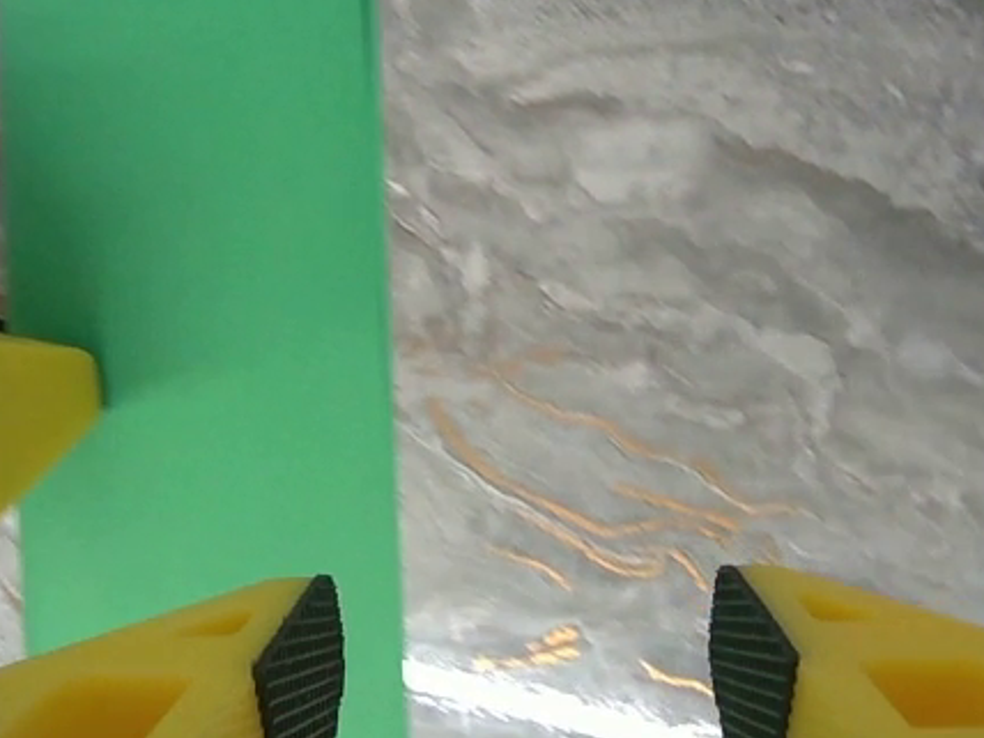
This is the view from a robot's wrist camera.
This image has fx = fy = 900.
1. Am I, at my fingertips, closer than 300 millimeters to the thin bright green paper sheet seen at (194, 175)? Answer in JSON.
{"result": true}
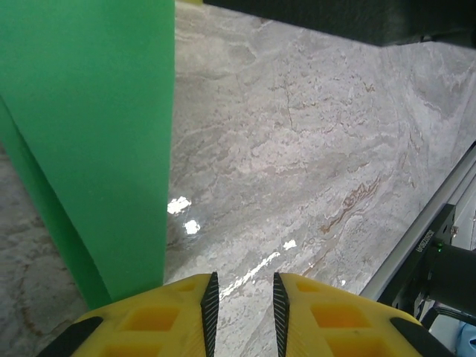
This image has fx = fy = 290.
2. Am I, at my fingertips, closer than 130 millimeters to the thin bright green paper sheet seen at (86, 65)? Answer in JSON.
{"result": true}
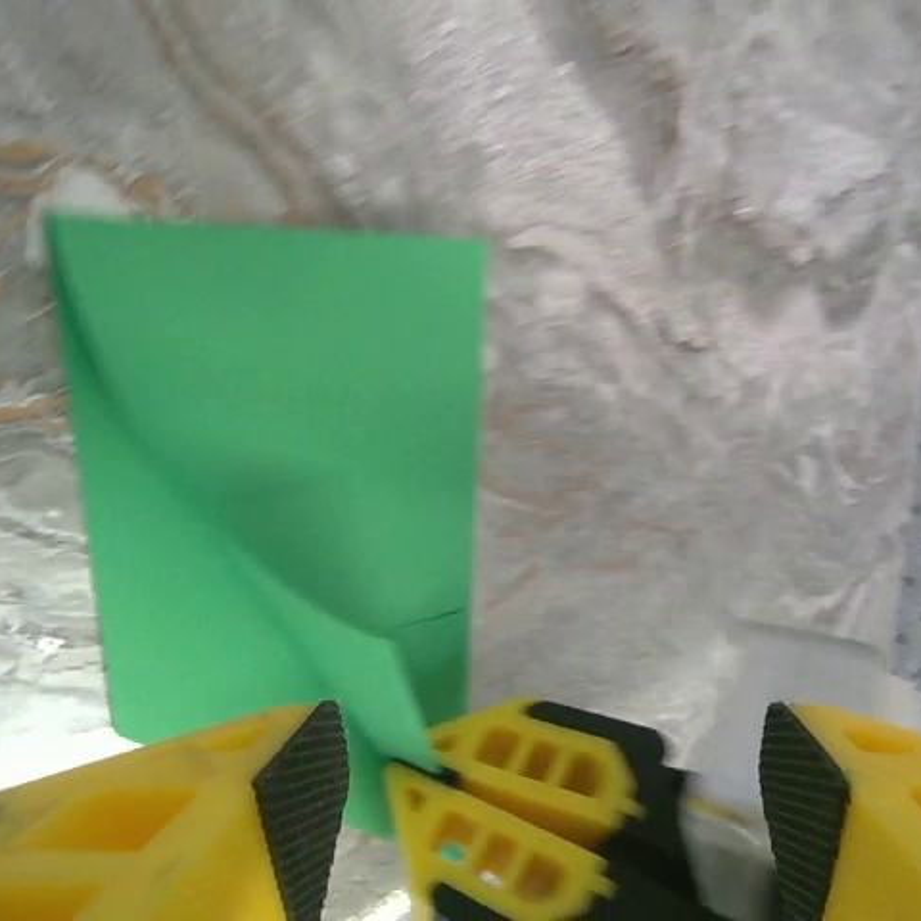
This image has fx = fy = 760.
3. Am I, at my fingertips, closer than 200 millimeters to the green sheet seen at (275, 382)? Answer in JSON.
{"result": true}
